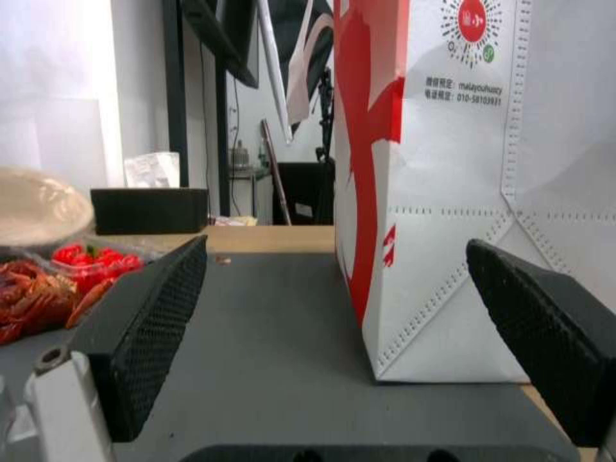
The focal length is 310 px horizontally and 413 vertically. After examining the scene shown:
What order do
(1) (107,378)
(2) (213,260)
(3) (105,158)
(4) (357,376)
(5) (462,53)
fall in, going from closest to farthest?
(1) (107,378), (5) (462,53), (4) (357,376), (2) (213,260), (3) (105,158)

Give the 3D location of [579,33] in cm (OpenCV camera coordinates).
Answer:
(16.7, -9.1, 19.0)

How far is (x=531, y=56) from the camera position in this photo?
19.4 centimetres

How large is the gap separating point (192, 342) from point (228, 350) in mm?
39

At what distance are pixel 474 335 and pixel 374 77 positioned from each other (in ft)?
0.508

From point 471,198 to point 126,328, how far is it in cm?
20.1

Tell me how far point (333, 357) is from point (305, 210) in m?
2.489

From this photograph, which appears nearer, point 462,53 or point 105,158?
point 462,53

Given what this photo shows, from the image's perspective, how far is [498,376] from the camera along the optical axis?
21.5 centimetres

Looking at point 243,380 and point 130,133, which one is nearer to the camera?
point 243,380

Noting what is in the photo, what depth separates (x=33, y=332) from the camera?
0.294 meters

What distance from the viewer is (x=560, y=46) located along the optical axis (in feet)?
0.631

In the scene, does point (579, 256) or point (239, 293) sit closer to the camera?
point (579, 256)

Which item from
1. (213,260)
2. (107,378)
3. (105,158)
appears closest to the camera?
(107,378)

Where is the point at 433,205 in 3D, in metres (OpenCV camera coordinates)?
(0.081, -0.012, 0.202)

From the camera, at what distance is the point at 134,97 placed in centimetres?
82.4

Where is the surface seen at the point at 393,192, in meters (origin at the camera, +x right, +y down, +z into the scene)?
(0.055, -0.018, 0.201)

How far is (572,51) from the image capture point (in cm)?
19.2

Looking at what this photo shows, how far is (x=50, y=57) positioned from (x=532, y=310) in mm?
1007

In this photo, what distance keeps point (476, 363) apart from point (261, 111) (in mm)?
2618

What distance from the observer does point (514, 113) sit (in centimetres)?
19.8

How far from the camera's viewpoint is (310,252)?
55.8 centimetres

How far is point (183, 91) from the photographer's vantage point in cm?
90.2
